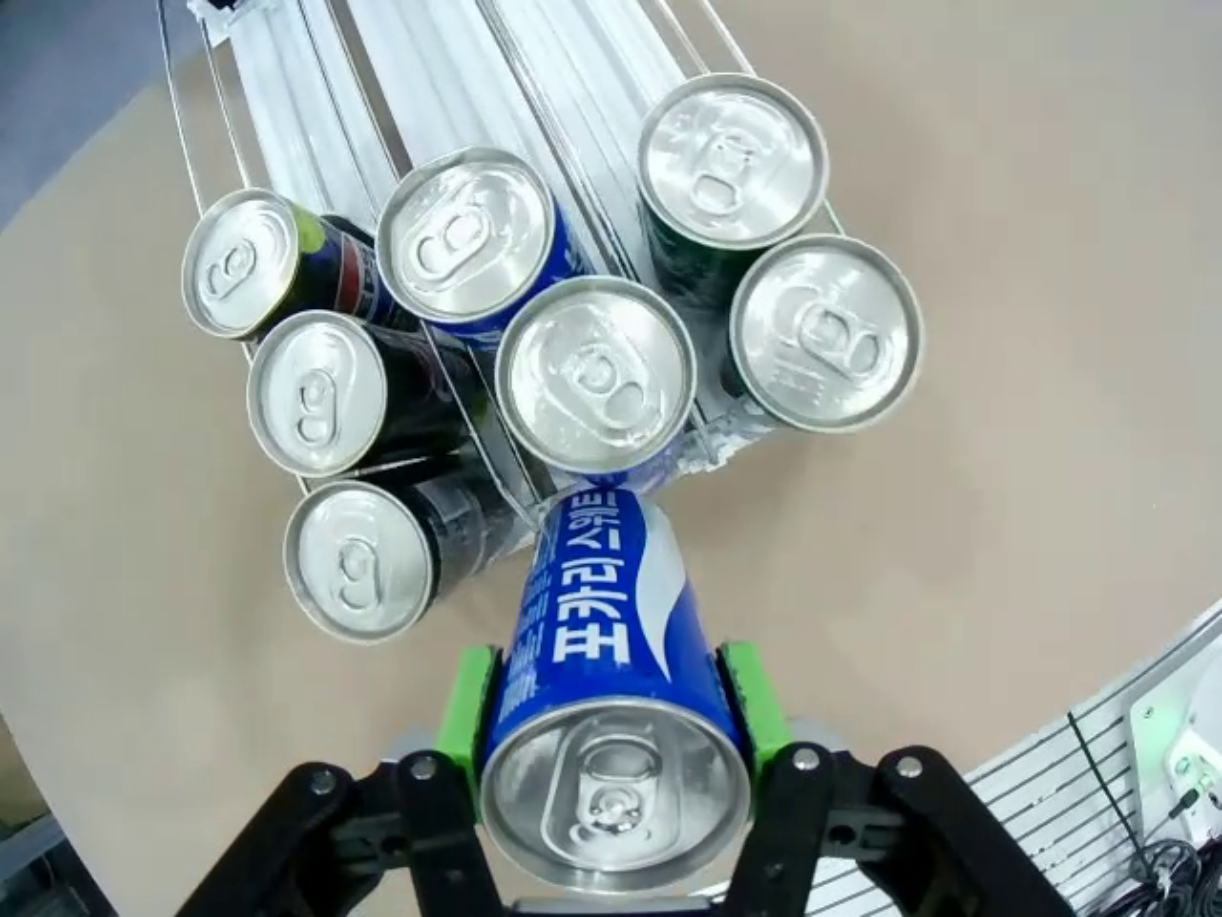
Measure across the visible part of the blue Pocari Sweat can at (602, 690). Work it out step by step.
Actual span ≈ 4.1 cm
Edges: (501, 690), (722, 690)
Apparent span = 722 − 501 = 221 px
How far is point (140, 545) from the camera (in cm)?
34.7
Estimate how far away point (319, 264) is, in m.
0.211
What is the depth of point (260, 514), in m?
0.338
